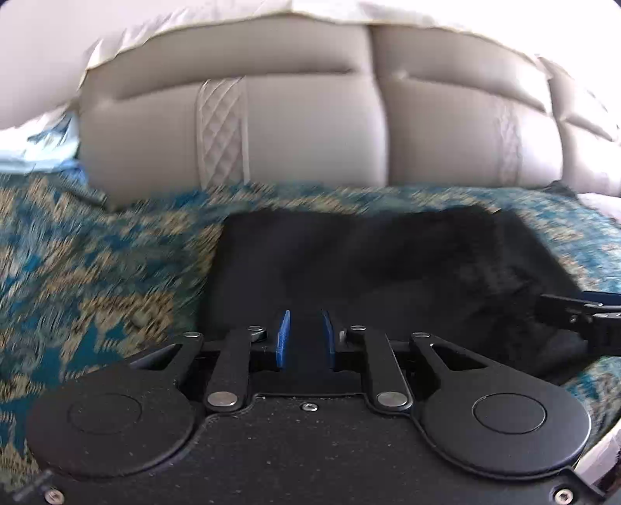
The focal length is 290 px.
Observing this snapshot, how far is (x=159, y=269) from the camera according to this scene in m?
0.28

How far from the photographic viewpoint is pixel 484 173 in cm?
58.6

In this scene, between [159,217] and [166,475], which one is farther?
[159,217]

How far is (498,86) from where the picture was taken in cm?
56.7

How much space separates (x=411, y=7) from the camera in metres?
0.52

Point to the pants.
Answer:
[388, 264]

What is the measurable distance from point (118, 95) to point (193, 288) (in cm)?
53.4

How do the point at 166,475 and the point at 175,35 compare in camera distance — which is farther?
the point at 175,35

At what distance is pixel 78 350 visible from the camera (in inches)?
6.89

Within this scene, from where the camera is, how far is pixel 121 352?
0.18 m

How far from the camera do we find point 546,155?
0.60m

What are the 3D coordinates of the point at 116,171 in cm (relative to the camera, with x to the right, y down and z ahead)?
(-39.5, -15.3, 47.4)

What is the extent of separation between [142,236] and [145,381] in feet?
1.15

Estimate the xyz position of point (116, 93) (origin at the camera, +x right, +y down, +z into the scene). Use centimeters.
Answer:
(-43.2, -33.9, 46.6)

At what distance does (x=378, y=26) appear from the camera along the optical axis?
52.9 centimetres

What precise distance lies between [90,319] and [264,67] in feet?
1.77

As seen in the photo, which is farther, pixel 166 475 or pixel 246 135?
pixel 246 135

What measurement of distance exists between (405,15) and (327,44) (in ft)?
0.77
